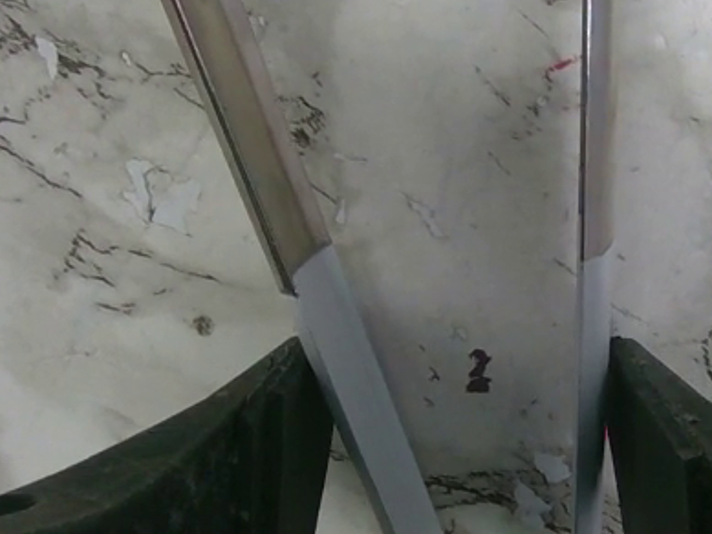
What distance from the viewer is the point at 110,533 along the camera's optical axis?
70mm

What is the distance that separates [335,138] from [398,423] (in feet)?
0.190

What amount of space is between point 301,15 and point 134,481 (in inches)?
3.18

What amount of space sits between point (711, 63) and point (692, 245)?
3.3 cm

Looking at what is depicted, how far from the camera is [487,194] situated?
14.0 cm

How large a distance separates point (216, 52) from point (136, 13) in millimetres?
14

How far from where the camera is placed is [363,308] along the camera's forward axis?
5.97 inches

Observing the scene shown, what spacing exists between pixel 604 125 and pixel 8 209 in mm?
108

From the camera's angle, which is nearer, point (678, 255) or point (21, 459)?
point (678, 255)

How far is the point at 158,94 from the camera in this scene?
0.469ft

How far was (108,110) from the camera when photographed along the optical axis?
146 mm

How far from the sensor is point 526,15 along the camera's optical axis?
12.8 cm

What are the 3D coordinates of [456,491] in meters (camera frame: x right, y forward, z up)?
(0.021, 0.163, -0.046)

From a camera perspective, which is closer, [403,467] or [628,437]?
[628,437]

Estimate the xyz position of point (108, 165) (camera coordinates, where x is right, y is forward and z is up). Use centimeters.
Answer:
(-4.3, 14.9, 1.8)

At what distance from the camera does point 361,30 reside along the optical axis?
0.437 ft

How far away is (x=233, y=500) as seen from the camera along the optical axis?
0.099 metres

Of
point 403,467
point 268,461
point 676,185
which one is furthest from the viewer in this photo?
point 403,467

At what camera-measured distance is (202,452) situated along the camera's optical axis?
0.310ft

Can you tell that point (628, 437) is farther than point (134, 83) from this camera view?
No

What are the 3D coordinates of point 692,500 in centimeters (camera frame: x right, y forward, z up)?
(3.5, 7.7, -2.4)

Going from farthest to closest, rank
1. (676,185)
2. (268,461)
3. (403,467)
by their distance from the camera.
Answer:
1. (403,467)
2. (676,185)
3. (268,461)

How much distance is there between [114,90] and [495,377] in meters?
0.086
